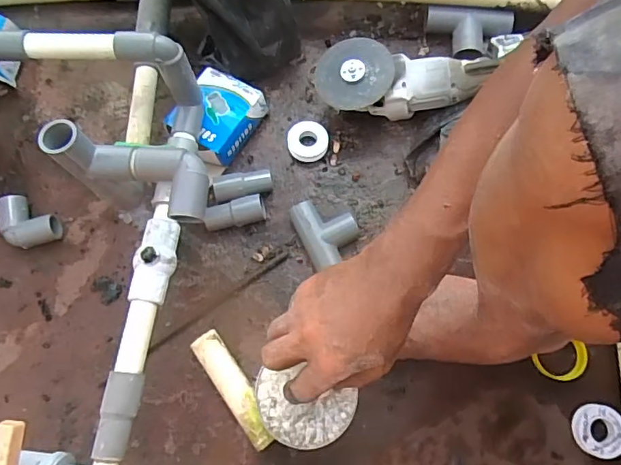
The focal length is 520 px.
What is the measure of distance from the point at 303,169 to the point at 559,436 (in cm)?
42.4

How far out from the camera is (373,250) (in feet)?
1.40

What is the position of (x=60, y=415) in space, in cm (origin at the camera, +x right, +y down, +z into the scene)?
(-28.1, 20.3, 61.9)

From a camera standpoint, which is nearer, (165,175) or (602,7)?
(602,7)

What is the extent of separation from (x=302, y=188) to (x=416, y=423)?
0.30m

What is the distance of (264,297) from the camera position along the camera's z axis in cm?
63.7

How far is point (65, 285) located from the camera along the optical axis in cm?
65.6

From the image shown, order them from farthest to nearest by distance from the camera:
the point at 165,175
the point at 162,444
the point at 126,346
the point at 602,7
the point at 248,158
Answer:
the point at 248,158
the point at 162,444
the point at 126,346
the point at 165,175
the point at 602,7

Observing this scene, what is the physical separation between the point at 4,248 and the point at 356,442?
0.48 meters

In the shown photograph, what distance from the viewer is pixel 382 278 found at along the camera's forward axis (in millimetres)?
413

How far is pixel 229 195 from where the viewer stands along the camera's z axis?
0.65 metres

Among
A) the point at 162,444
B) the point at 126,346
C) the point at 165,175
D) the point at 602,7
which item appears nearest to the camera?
the point at 602,7

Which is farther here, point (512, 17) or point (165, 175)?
point (512, 17)

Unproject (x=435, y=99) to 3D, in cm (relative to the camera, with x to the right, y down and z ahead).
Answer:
(15.4, -16.6, 62.5)

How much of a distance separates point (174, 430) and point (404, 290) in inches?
13.68

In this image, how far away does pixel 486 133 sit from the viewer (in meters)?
0.38

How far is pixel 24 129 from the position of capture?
0.71 m

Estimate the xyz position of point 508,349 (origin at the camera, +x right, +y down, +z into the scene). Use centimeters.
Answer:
(17.7, 10.3, 47.2)

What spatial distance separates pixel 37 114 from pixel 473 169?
23.80 inches

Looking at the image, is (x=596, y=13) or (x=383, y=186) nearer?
(x=596, y=13)

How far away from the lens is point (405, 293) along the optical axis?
408 mm

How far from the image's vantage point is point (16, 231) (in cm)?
64.4

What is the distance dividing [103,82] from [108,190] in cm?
25.4
